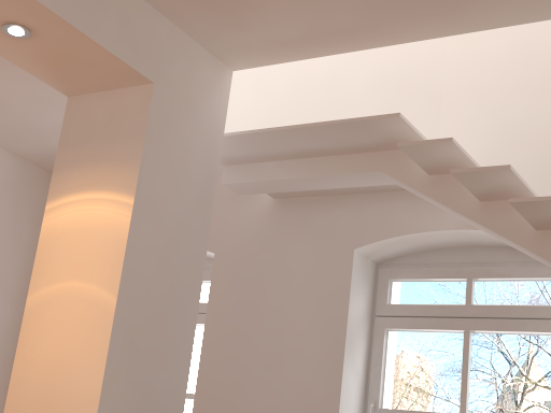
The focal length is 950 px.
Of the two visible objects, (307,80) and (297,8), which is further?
(307,80)

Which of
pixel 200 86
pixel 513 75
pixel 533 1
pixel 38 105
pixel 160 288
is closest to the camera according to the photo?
pixel 533 1

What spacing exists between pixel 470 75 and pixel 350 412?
2.31 metres

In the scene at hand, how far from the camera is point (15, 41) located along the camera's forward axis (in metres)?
4.76

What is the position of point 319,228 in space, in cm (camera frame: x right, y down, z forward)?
(29, 15, 655)

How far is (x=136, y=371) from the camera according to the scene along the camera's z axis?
190 inches

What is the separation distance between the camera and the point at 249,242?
22.3 ft

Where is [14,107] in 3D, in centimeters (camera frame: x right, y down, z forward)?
(-188, -72, 671)

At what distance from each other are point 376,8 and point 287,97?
2.22m

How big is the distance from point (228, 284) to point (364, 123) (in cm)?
194

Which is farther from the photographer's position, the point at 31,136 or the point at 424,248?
the point at 31,136

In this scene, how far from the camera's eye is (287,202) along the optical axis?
22.1 feet

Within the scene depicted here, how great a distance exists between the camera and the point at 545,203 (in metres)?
4.69

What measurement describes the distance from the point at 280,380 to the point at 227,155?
1520 mm

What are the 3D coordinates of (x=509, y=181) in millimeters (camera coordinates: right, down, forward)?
(1170, -130, 4956)

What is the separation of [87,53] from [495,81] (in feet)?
9.07

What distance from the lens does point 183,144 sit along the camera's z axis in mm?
5276

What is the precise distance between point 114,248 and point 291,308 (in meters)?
1.93

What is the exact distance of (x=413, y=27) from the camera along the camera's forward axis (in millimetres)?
5029

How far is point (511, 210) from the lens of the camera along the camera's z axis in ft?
17.1

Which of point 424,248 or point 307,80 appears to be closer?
point 424,248

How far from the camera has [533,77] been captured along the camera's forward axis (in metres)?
6.13

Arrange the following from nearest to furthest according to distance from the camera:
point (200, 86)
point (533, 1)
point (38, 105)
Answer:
point (533, 1)
point (200, 86)
point (38, 105)
